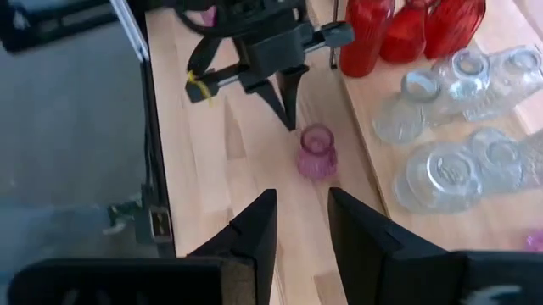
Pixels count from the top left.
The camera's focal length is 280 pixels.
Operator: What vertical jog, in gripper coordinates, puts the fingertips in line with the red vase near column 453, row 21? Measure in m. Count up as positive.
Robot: 0.090
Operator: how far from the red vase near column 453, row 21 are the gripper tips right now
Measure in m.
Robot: 0.367
